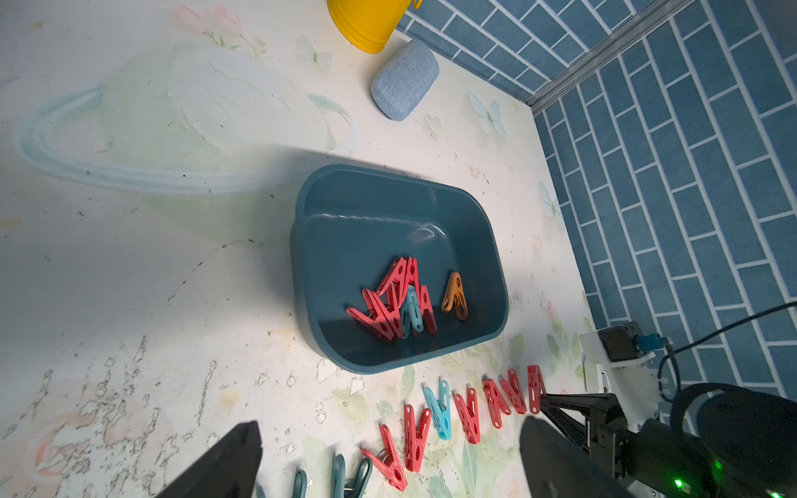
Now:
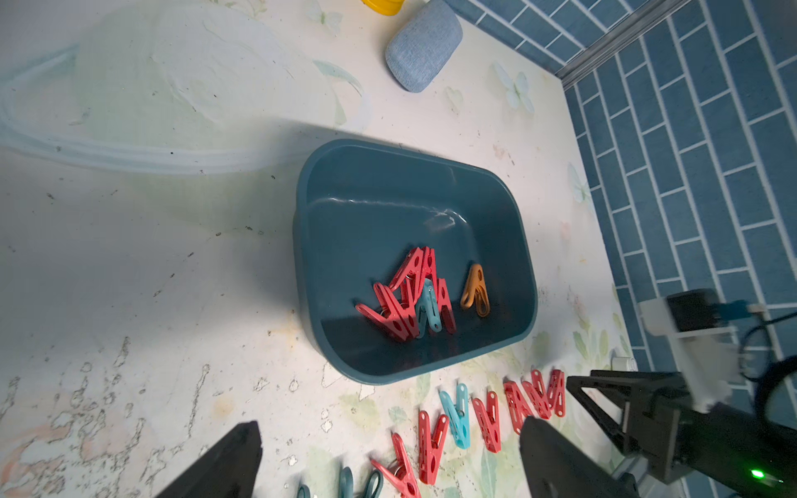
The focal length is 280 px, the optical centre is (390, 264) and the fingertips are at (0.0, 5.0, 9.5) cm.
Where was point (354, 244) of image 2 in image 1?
[345, 255]
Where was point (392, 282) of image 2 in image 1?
[378, 289]
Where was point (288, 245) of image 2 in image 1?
[286, 255]
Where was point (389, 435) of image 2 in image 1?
[377, 427]
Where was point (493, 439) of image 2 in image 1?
[473, 432]
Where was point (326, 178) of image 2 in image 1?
[320, 196]
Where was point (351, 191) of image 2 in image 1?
[342, 207]
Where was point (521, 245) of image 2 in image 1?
[493, 257]
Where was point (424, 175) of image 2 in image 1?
[406, 194]
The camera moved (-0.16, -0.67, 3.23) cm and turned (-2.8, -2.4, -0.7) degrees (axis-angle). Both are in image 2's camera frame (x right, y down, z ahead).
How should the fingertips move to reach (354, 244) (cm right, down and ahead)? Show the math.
In image 1: (345, 255)
Lens distortion: small
With the camera's turn undone = (345, 255) rotated by (2.8, 2.4, 0.7) degrees = (357, 241)
Parallax in x = 357 - 354 = 3 px, too small to triangulate
Depth ≈ 26.2 cm
Right of the camera = (x - centre x) × depth / focal length = (354 - 390) × 26.2 / 280 = -3.4 cm
Down from the camera = (y - centre y) × depth / focal length = (244 - 264) × 26.2 / 280 = -1.9 cm
Offset = (right, down, depth) - fingertips = (-3.4, -1.9, 26.2) - (0.0, 5.0, 9.5) = (-3.4, -6.9, 16.7) cm
Between the fingers? no
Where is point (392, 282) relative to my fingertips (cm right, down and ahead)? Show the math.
In image 1: (378, 289)
Lens distortion: small
With the camera's turn undone = (378, 289) rotated by (2.8, 2.4, 0.7) degrees = (390, 275)
Parallax in y = 275 - 282 = -7 px, too small to triangulate
Depth ≈ 27.1 cm
Right of the camera = (x - centre x) × depth / focal length = (392 - 390) × 27.1 / 280 = 0.2 cm
Down from the camera = (y - centre y) × depth / focal length = (282 - 264) × 27.1 / 280 = 1.7 cm
Offset = (right, down, depth) - fingertips = (0.2, 1.7, 27.1) - (0.0, 5.0, 9.5) = (0.2, -3.3, 17.6) cm
Between the fingers? no
